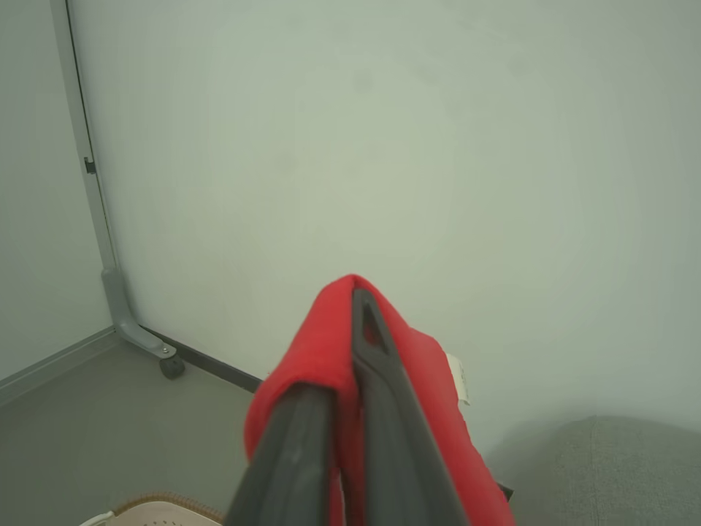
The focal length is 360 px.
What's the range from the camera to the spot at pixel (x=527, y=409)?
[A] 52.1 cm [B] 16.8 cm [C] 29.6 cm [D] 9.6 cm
A
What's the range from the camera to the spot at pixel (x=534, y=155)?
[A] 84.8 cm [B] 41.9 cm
B
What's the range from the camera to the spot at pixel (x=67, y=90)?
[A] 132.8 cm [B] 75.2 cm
B
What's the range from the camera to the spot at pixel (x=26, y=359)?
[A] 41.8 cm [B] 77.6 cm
B
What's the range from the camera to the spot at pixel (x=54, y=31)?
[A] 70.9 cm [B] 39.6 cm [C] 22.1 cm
A
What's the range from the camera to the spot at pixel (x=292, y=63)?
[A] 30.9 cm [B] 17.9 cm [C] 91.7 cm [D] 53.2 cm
D
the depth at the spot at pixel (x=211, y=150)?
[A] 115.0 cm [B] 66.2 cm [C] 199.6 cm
B
